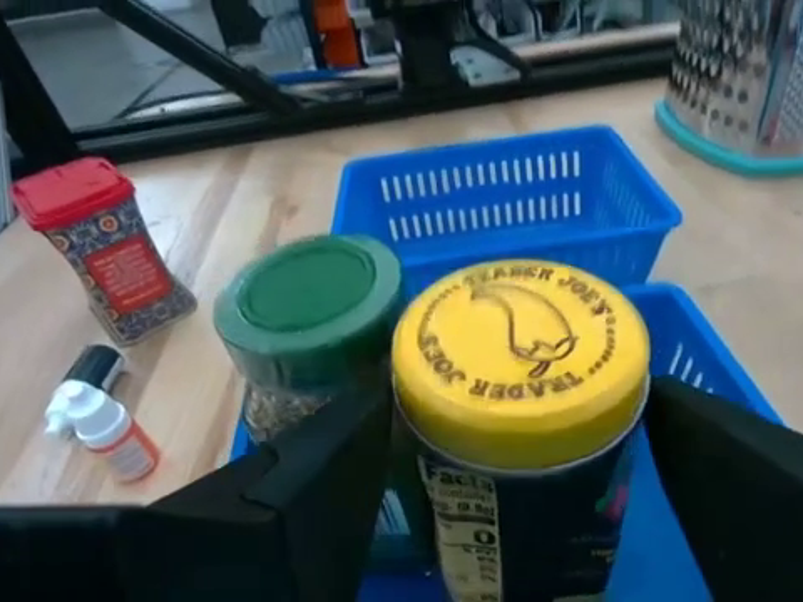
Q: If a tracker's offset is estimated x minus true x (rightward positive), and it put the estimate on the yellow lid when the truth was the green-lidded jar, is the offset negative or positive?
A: positive
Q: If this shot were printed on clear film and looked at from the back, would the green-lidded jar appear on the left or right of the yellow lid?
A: right
